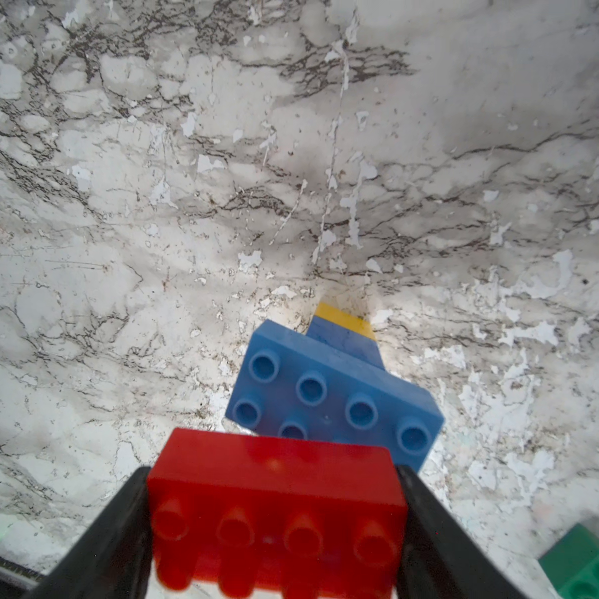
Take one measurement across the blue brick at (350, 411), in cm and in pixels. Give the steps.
True size ≈ 6.2 cm
Edges: (241, 367), (431, 445)
Size in the image = √((431 - 241)² + (445 - 367)²) = 205 px
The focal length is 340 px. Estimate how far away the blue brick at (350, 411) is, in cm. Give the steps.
Depth = focal length · true size / size in the image = 340 · 6.2 / 205 = 10.3 cm
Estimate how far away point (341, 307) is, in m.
0.198
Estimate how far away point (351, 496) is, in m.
0.069
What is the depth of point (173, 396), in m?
0.231
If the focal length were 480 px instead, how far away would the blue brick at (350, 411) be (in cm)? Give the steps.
Depth = focal length · true size / size in the image = 480 · 6.2 / 205 = 14.5 cm
